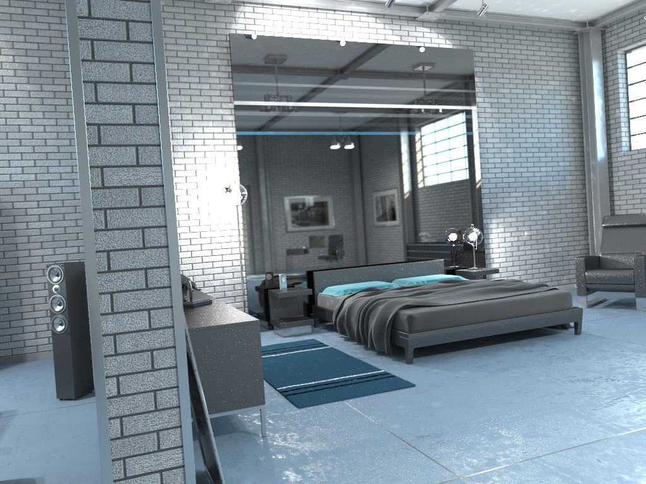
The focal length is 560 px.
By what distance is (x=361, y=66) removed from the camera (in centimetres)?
708

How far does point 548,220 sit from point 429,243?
7.21 feet

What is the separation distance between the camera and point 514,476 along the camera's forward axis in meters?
2.54

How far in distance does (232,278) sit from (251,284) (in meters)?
0.25

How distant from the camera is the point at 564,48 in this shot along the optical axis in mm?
8514

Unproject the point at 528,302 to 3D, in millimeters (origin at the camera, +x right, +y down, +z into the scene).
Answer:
(1893, 556, 5158)

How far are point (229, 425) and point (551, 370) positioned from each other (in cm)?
241

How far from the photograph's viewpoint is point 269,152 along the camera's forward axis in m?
6.63

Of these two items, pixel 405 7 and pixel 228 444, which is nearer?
pixel 228 444

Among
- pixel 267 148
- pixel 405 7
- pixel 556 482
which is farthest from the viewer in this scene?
pixel 405 7

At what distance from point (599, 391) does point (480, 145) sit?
16.1 ft

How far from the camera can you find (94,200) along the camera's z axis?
74.7 inches

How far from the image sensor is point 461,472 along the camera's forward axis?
2621mm

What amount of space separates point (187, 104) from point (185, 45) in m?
0.68

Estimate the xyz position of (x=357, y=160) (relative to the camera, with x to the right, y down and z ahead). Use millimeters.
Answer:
(434, -1031, 7060)

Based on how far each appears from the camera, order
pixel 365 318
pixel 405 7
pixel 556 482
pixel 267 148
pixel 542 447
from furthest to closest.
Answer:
pixel 405 7
pixel 267 148
pixel 365 318
pixel 542 447
pixel 556 482

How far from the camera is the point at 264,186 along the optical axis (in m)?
6.61

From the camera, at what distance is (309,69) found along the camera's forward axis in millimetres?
6822

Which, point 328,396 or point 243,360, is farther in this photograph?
point 328,396

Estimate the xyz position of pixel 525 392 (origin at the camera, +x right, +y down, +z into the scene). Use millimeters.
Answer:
(1350, 1005, 3736)

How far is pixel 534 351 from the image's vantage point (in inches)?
190

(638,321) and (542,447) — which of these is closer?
(542,447)

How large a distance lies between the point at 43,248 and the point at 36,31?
228 cm
